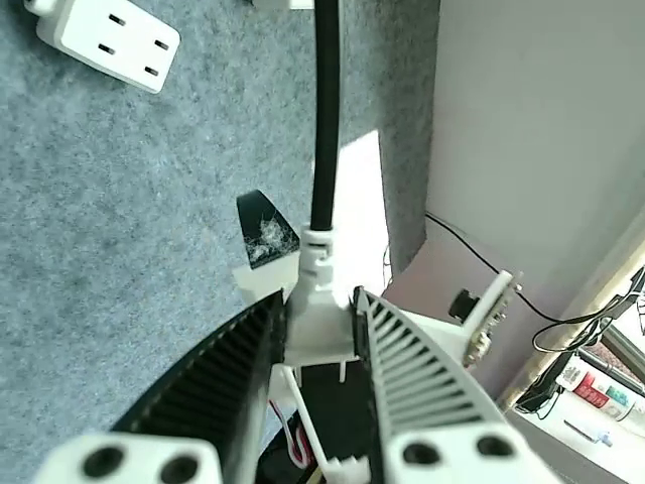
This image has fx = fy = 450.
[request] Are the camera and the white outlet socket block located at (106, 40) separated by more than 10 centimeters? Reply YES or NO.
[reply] YES
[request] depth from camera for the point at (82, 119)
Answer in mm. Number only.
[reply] 209
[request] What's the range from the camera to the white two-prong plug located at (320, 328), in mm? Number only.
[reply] 127
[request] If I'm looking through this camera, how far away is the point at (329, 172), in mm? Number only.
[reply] 116
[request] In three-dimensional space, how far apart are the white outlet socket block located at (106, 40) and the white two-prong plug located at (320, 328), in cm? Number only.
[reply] 14.6
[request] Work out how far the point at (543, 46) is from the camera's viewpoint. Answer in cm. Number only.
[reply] 39.2
